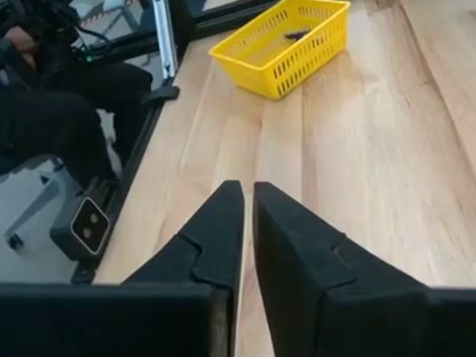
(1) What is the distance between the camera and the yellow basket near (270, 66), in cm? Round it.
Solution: 48cm
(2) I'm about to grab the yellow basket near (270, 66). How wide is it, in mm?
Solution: 165mm
